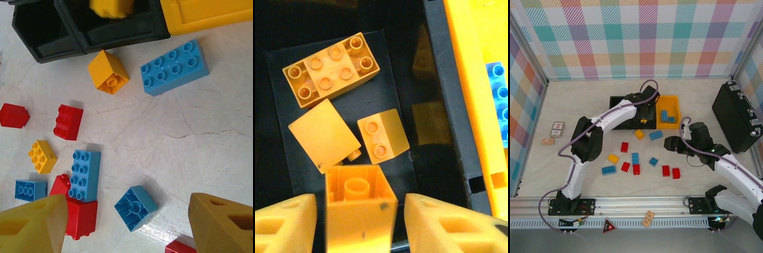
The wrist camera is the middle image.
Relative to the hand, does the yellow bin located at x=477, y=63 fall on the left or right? right
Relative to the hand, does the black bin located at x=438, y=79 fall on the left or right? right
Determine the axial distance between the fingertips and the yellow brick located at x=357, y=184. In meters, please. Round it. 0.01 meters
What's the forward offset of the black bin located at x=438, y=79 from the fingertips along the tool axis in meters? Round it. 0.03 meters
